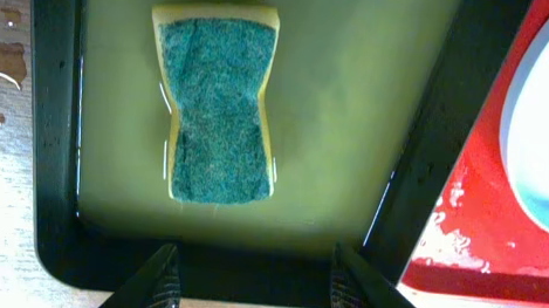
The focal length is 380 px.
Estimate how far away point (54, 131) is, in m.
0.168
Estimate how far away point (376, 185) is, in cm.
22.2
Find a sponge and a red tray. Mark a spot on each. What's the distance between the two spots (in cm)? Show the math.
Sponge: pixel (217, 39), depth ≈ 15.9 cm
Red tray: pixel (487, 257), depth ≈ 25.7 cm
Gap in the image plane ≈ 21.4 cm
Depth gap = 25.7 - 15.9 = 9.8 cm
Distance = sqrt(gap in the image plane^2 + depth gap^2) = sqrt(21.4^2 + 9.8^2) = 23.5 cm
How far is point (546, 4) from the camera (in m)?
0.190
